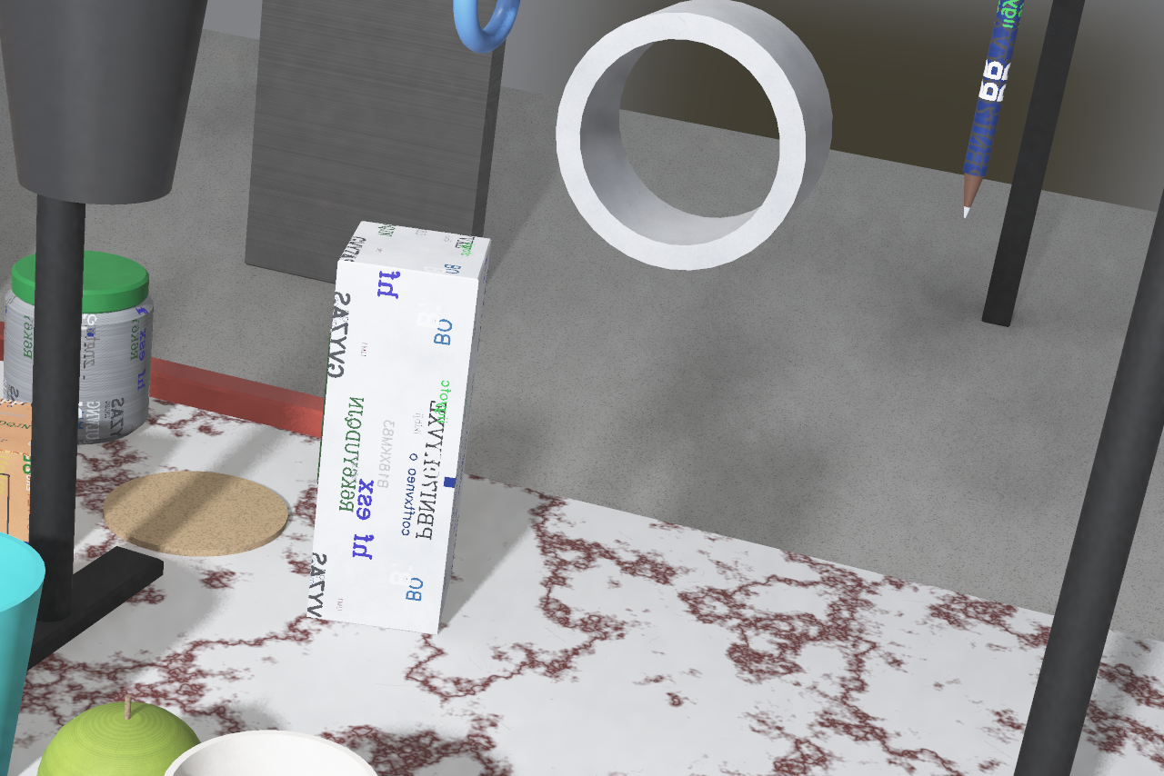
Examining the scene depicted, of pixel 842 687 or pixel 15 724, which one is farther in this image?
pixel 842 687

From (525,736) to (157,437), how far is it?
383 mm

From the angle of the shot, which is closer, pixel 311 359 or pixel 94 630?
pixel 94 630

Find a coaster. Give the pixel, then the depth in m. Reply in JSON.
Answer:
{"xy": [195, 513], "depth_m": 1.026}

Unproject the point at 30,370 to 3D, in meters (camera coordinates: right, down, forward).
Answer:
(-0.332, -0.011, 1.081)

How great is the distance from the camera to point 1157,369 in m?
0.658

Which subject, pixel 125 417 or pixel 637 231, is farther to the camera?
pixel 125 417

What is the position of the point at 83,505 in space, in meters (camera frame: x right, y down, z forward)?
(-0.285, 0.067, 1.026)

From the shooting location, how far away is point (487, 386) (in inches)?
120.39

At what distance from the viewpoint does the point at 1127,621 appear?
253.7cm

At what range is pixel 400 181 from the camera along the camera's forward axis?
10.981 ft

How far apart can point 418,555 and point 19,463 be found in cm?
20.7

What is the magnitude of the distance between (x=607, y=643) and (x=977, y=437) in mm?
2288

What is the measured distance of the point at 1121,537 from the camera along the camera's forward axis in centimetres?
68.3

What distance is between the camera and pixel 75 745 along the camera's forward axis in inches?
27.76

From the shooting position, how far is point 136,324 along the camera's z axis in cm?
109.2

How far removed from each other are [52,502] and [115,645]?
8.3cm

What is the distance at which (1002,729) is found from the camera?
36.53 inches
